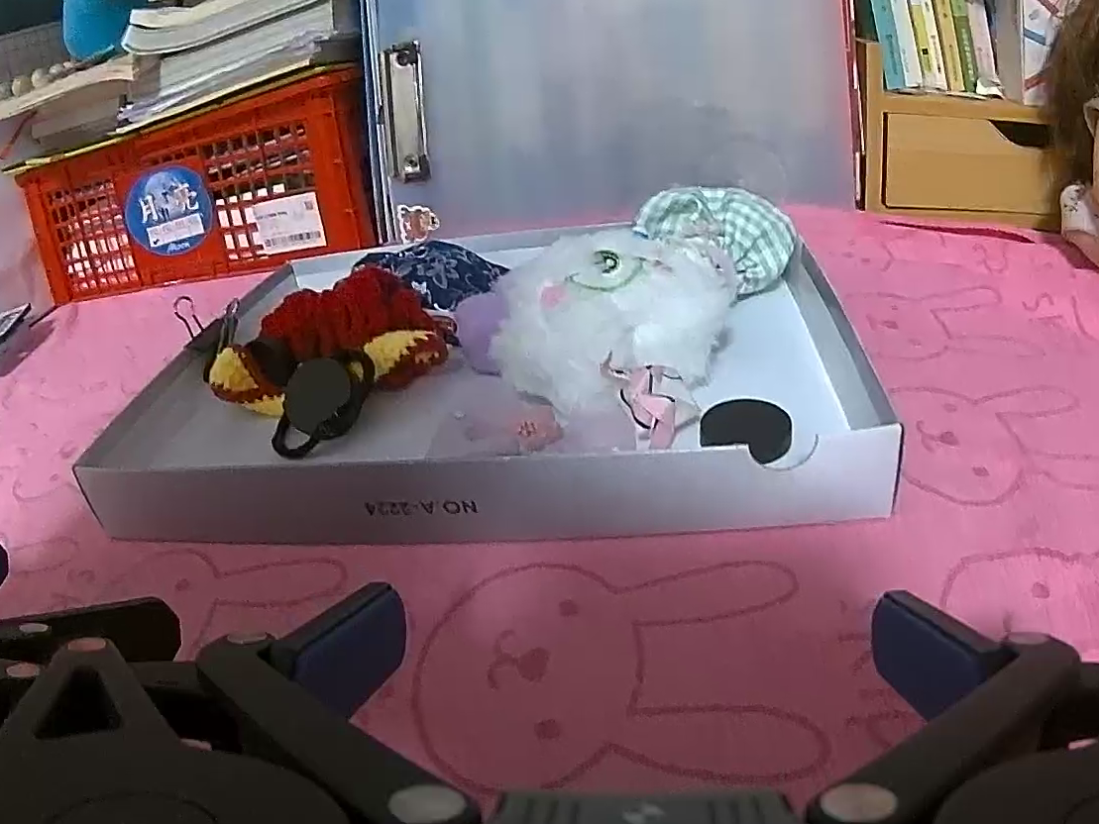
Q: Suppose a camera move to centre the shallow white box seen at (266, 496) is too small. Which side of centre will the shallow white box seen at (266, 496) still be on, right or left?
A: Left.
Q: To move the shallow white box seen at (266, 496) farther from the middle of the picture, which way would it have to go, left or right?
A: Left.
